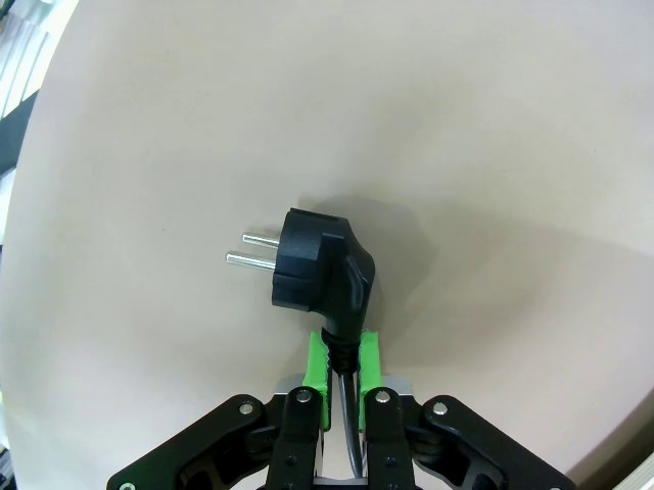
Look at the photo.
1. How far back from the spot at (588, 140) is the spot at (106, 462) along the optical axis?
0.099 m.
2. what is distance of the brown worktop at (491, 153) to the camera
0.132 m.
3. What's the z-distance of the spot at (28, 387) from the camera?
0.210 m.
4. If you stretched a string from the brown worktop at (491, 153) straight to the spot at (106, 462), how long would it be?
0.330 m.
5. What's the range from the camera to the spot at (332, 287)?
0.119 m.
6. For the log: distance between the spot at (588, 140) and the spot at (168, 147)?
0.180 m.
